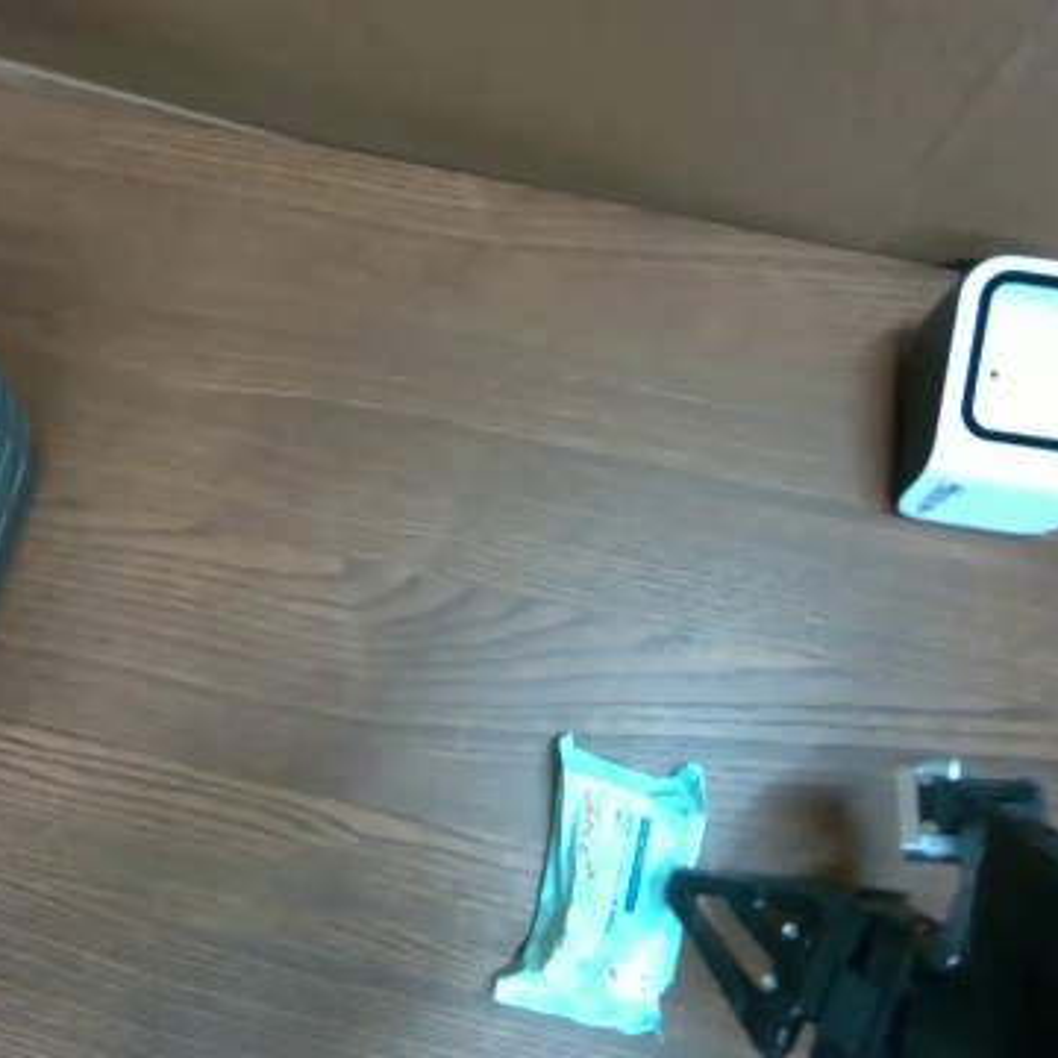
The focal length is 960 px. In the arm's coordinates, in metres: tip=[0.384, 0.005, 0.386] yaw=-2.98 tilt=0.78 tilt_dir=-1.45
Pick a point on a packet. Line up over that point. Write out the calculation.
Packet: pixel (592, 974)
Where the gripper would land: (420, 853)
Error right in the image ≈ 0.078 m
Error up in the image ≈ -0.051 m
Image right, in the arm's axes = (cos(yaw), sin(yaw)) = (cos(-2.98), sin(-2.98)) = (-0.987, -0.161)
Image up, in the arm's axes = (-sin(yaw), cos(yaw)) = (0.161, -0.987)
Move = error right × image right + error up × image up = 0.078 × (-0.987, -0.161) + (-0.051) × (0.161, -0.987) = (-0.085, 0.038) m
Goal = tip + move = (0.384, 0.005) + (-0.085, 0.038) = (0.299, 0.043) m
Length of the move = √((-0.085)² + 0.038²) = 0.093 m
Lined up already (within 0.02 m)? 0.093 ≥ 0.02, so no
